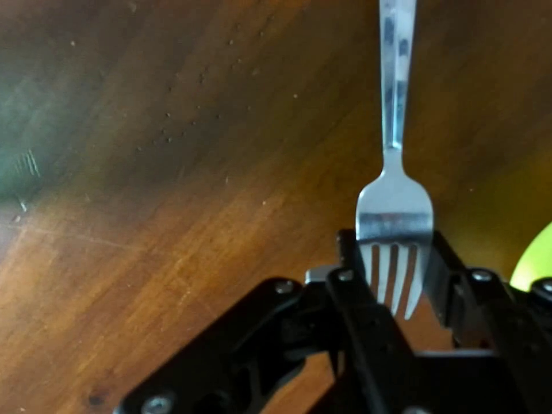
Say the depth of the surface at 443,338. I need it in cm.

Looking through the camera, the surface at 443,338 is about 19.4 cm away.

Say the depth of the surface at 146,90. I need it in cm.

Looking through the camera, the surface at 146,90 is about 17.1 cm away.

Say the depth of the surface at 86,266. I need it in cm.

Looking through the camera, the surface at 86,266 is about 19.3 cm away.

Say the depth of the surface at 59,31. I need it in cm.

Looking through the camera, the surface at 59,31 is about 16.7 cm away.

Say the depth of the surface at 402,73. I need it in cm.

Looking through the camera, the surface at 402,73 is about 14.8 cm away.

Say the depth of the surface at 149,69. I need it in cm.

Looking through the camera, the surface at 149,69 is about 16.9 cm away.

